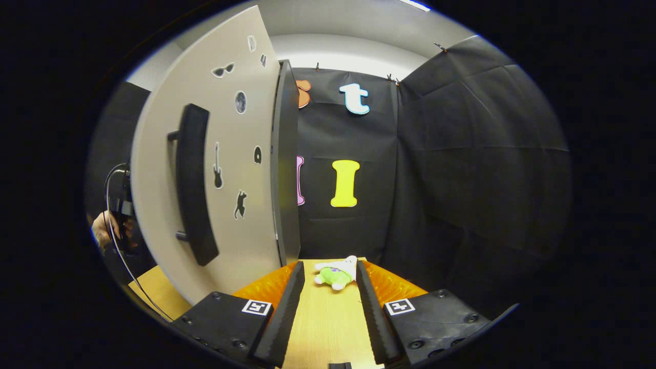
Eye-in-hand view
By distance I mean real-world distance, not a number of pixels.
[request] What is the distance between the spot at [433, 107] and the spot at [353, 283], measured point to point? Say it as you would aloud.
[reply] one thousand sixty-three millimetres
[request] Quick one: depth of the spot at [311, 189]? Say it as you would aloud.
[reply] nine hundred forty millimetres
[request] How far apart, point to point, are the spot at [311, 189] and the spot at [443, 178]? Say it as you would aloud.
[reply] seven hundred thirteen millimetres
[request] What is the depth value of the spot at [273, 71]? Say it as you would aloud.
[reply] three hundred twenty-three millimetres
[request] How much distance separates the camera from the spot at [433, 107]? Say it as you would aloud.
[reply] six hundred forty-eight millimetres
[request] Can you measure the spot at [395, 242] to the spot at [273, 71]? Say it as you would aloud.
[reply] one thousand one hundred sixty-five millimetres
